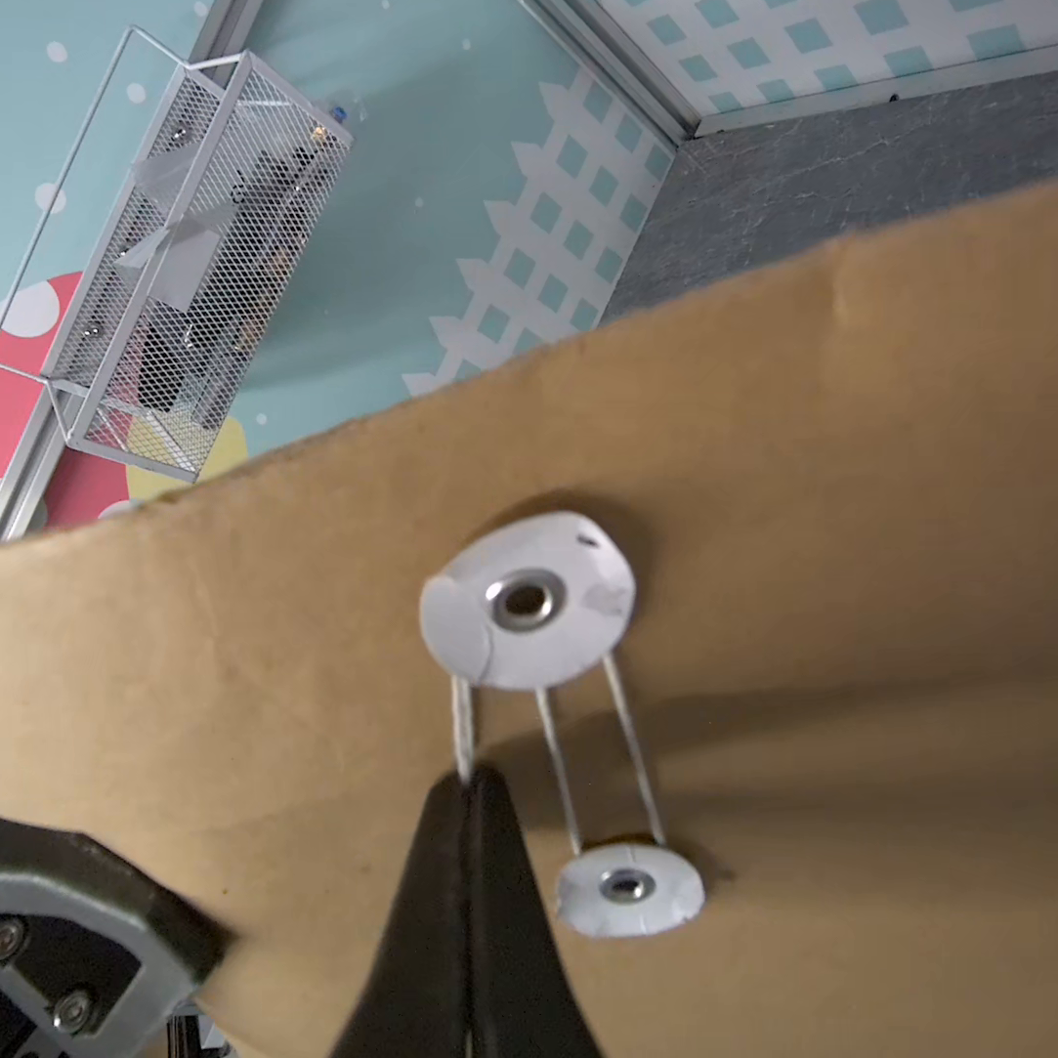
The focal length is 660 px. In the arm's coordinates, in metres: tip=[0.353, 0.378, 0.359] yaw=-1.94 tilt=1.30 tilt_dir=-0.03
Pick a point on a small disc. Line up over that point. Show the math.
Small disc: pixel (629, 887)
Going straight down, the gripper lands at: (540, 849)
Error right in the image ≈ 0.007 m
Error up in the image ≈ -0.005 m
Image right, in the arm's axes = (cos(yaw), sin(yaw)) = (cos(-1.94), sin(-1.94)) = (-0.361, -0.933)
Image up, in the arm's axes = (-sin(yaw), cos(yaw)) = (0.933, -0.361)
Move = error right × image right + error up × image up = 0.007 × (-0.361, -0.933) + (-0.005) × (0.933, -0.361) = (-0.007, -0.005) m
New position = tip + move = (0.353, 0.378) + (-0.007, -0.005) = (0.346, 0.373) m
Distance to move = √((-0.007)² + (-0.005)²) = 0.009 m
Already lined up (within 0.02 m)? 0.009 < 0.02, so yes
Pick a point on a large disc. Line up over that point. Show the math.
Large disc: pixel (526, 600)
Going straight down, the gripper lands at: (540, 849)
Error right in the image ≈ 0.032 m (measured in the arm's xy plane; from this camera angle, the point appears left of the landing spot)
Error up in the image ≈ 0.016 m
Image right, in the arm's axes = (cos(yaw), sin(yaw)) = (cos(-1.94), sin(-1.94)) = (-0.361, -0.933)
Image up, in the arm's axes = (-sin(yaw), cos(yaw)) = (0.933, -0.361)
Move = error right × image right + error up × image up = 0.032 × (-0.361, -0.933) + 0.016 × (0.933, -0.361) = (0.003, -0.036) m
New position = tip + move = (0.353, 0.378) + (0.003, -0.036) = (0.356, 0.342) m
Distance to move = √(0.003² + (-0.036)²) = 0.036 m
Already lined up (within 0.02 m)? 0.036 ≥ 0.02, so no
